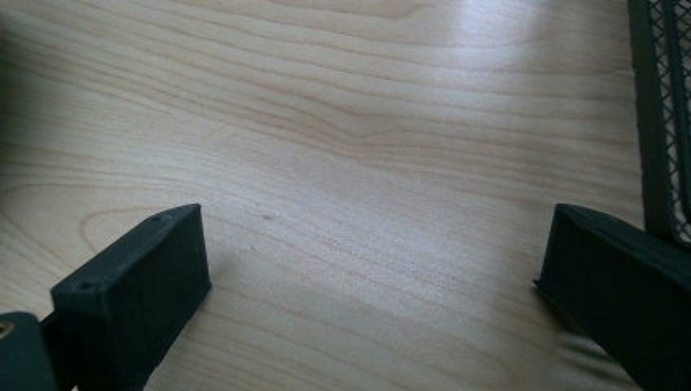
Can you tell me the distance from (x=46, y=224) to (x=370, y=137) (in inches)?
4.02

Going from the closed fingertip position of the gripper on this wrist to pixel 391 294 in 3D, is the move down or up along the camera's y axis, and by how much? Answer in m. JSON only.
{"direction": "down", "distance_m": 0.020}

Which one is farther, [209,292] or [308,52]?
[308,52]

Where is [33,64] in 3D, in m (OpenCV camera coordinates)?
(-0.119, -0.050, 0.135)

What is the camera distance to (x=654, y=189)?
7.3 centimetres

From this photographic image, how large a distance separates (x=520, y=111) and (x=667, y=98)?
0.045 m

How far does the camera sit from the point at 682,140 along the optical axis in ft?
0.236

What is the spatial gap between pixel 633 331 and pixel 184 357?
9.5 centimetres

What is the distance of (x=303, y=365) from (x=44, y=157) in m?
0.108

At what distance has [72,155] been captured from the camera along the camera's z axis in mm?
116

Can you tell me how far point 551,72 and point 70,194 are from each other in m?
0.169

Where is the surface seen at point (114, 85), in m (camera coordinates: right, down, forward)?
(-0.084, -0.040, 0.129)

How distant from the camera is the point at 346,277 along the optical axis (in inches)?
3.80

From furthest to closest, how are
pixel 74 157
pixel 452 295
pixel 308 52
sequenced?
pixel 308 52 > pixel 74 157 > pixel 452 295

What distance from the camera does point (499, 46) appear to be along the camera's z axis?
0.137 meters

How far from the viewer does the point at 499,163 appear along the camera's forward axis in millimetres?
113

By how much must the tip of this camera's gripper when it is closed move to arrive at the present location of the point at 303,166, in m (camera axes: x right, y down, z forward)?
(-0.022, -0.015, 0.000)

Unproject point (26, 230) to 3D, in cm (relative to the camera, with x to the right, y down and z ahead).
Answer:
(-9.4, 1.0, 10.4)

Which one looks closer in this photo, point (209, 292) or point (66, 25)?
point (209, 292)

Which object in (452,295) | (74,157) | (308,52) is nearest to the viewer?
(452,295)

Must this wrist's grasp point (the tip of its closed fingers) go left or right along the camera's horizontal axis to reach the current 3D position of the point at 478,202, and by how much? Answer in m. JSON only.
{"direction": "right", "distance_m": 0.031}

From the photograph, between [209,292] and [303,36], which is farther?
[303,36]

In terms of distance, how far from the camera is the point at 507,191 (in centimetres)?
10.8

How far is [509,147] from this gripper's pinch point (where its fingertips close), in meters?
0.050

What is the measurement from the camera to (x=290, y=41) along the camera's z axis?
139 mm

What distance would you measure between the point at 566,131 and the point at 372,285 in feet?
0.277

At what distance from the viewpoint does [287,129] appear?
119mm
